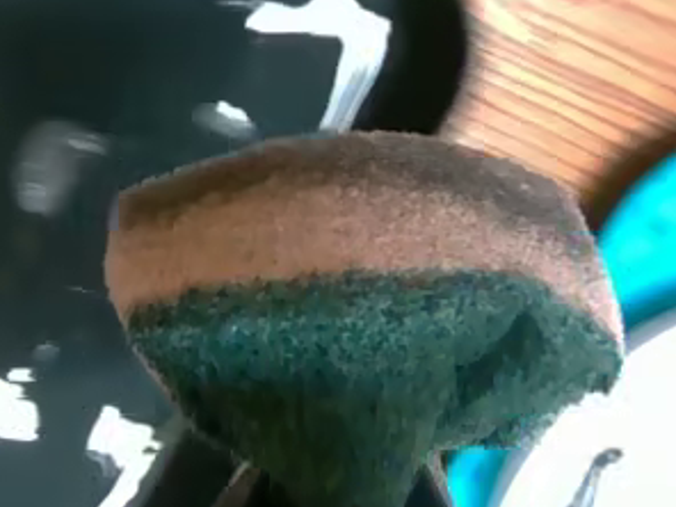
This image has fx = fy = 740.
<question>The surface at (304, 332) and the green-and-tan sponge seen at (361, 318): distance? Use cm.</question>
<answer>Looks like 0.6 cm.</answer>
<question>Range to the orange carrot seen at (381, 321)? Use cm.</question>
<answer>I'd need a view that shows the orange carrot, and this one doesn't.</answer>
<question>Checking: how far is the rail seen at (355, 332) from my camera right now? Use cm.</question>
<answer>This image doesn't seem to have a rail in it.</answer>
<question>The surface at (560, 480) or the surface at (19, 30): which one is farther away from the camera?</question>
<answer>The surface at (560, 480) lies farther out.</answer>
